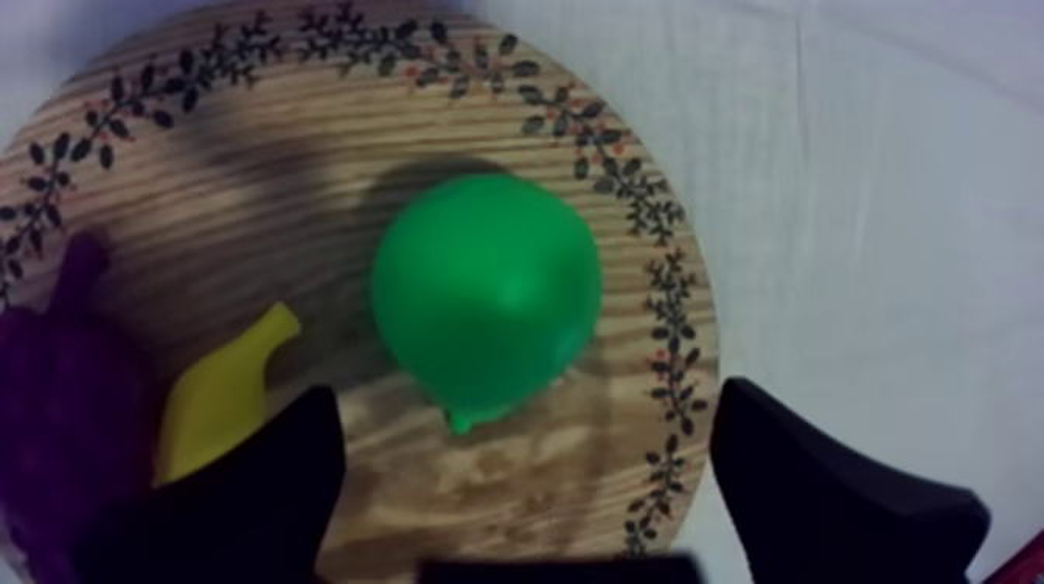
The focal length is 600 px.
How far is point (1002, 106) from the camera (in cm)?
33.6
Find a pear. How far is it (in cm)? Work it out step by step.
Position in the image: (487, 295)
Endpoints: (398, 360), (578, 214)
Apparent size = √((578 - 398)² + (360 - 214)²) = 232 px
Physical size ≈ 7.1 cm
Distance = focal length × physical size / apparent size = 600 × 7.1 / 232 = 18.4 cm
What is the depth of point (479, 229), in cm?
17.0
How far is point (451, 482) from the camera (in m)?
0.235
